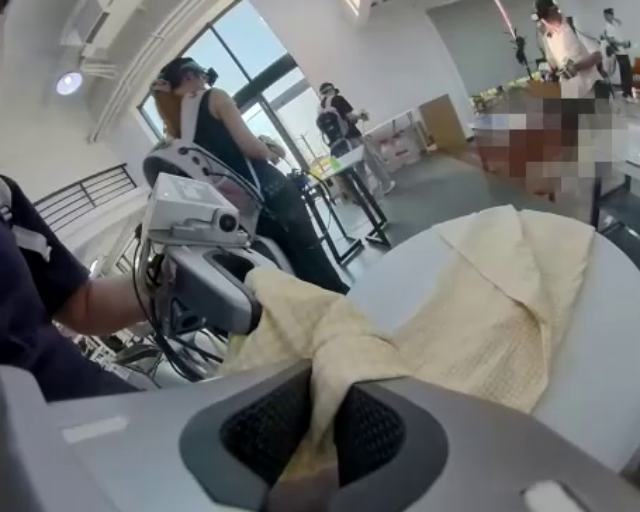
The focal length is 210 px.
camera depth of the spot at (493, 377) - 16 cm.
camera depth of the spot at (317, 83) - 312 cm.
distance between the spot at (253, 83) and the spot at (317, 83) - 133 cm.
sensor-to-spot at (266, 104) distance - 362 cm.
